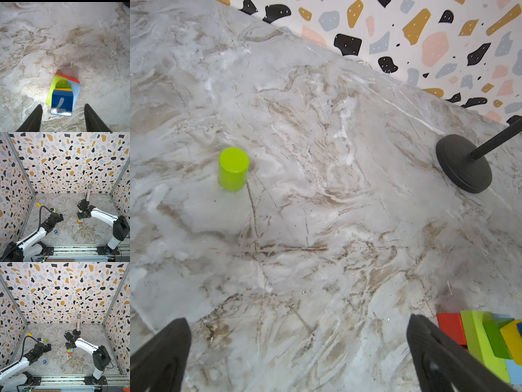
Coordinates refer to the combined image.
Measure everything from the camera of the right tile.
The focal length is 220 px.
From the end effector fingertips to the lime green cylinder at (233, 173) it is 164 millimetres.
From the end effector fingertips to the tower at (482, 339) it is 240 millimetres.
